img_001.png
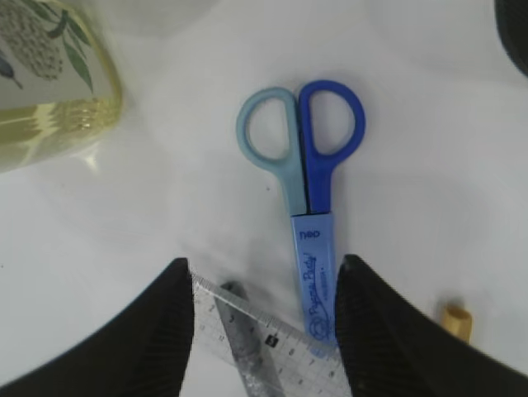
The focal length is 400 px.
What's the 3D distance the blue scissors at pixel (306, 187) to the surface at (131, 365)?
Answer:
Roughly 0.118 m
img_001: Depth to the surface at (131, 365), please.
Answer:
Roughly 0.068 m
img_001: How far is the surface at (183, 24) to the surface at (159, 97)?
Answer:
Roughly 0.032 m
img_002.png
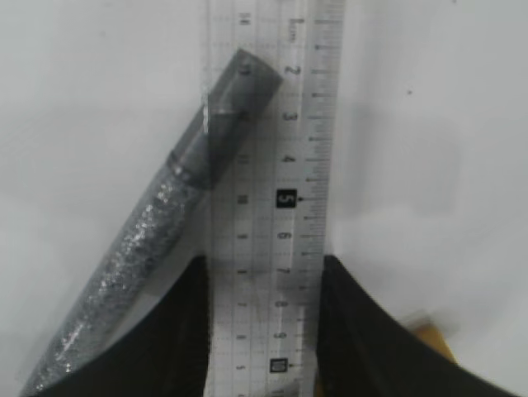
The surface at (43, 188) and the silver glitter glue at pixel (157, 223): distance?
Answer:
Roughly 0.034 m
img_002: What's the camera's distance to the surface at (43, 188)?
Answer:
Roughly 0.109 m
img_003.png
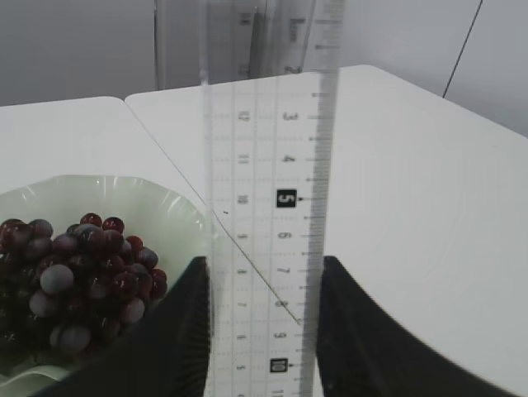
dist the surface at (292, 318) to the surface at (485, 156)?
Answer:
Roughly 0.655 m
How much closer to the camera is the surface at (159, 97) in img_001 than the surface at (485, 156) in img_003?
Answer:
0.480 m
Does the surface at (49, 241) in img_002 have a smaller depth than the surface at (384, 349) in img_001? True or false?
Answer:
False
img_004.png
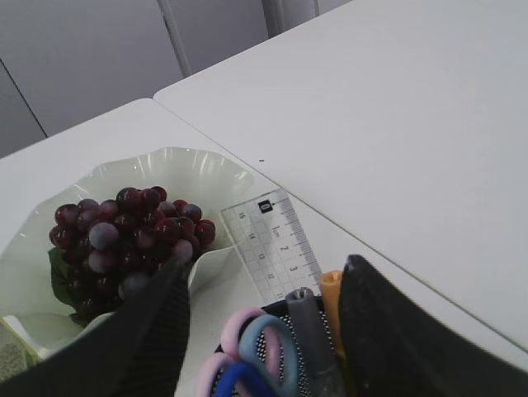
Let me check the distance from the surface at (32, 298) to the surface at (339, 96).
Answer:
Roughly 0.423 m
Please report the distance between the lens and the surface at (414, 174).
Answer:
Roughly 0.389 m
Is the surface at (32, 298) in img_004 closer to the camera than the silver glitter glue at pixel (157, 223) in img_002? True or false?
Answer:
False
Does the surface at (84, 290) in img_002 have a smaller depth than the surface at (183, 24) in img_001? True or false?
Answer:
True
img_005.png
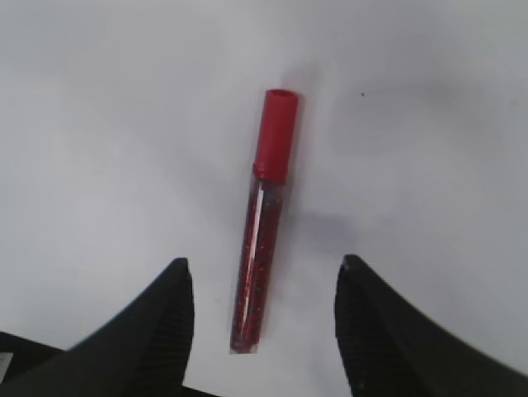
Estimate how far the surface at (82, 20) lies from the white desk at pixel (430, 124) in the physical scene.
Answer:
Roughly 0.135 m
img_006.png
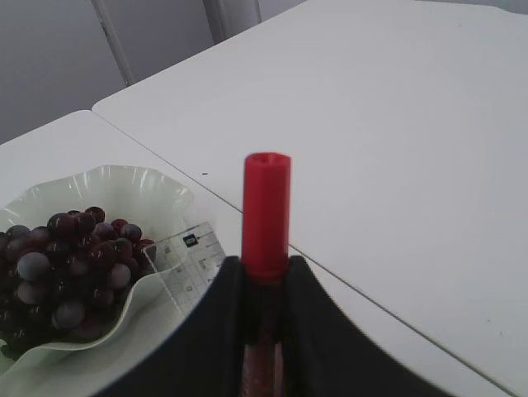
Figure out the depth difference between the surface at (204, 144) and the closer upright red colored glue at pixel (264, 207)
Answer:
Roughly 0.431 m
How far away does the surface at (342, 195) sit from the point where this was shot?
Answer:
Roughly 0.397 m
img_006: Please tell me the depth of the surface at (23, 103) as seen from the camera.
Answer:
Roughly 1.105 m
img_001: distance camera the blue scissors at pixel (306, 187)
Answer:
Roughly 0.175 m
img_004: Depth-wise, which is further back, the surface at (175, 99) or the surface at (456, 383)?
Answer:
The surface at (175, 99)
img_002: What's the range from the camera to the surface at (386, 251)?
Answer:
Roughly 0.117 m
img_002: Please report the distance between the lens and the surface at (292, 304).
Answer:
Roughly 0.108 m
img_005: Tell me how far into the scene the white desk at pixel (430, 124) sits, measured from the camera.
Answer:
Roughly 0.148 m
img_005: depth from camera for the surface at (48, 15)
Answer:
Roughly 0.156 m
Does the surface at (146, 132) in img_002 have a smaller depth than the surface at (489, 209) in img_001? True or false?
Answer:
True
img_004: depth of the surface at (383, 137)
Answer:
Roughly 0.454 m
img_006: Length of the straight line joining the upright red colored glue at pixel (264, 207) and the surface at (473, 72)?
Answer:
Roughly 0.534 m
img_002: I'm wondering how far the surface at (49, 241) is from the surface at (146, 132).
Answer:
Roughly 0.043 m
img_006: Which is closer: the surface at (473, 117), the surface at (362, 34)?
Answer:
The surface at (473, 117)
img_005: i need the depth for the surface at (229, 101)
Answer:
Roughly 0.157 m
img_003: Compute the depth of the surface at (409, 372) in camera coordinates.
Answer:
Roughly 0.065 m
